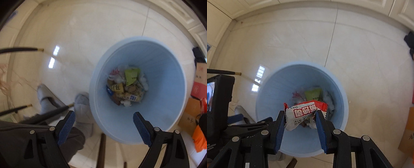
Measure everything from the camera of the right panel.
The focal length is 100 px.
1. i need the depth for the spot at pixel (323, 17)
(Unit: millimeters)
570
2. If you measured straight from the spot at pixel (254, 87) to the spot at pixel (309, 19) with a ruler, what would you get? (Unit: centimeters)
59
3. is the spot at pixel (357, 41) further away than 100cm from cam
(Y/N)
N
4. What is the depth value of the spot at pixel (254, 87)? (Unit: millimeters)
575
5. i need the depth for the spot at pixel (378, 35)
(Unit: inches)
19
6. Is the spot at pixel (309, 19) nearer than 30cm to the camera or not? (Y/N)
N
